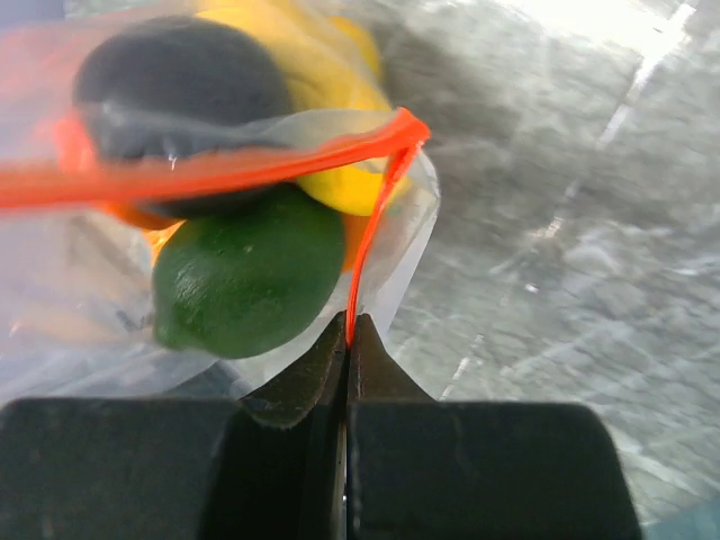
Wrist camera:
The range from the camera to the spot at (154, 95) is 15.3 cm.
The spot at (654, 90) appears at a camera distance of 17.9 cm.
In the real scene, the spot at (497, 398) and the spot at (285, 323) are separated by 16.0 cm, point to point.
Subtracting the depth of the spot at (251, 296) from that of the spot at (610, 145) gives 3.1 cm.
The spot at (626, 394) has a depth from the camera of 22.4 cm.
For the spot at (497, 398) versus the spot at (285, 323), the deeper object is the spot at (497, 398).
The distance separating the spot at (626, 394) and the spot at (654, 90) is roughly 14.5 cm.
The Euclidean distance from the spot at (154, 95) to the spot at (251, 296) measures 7.8 cm.
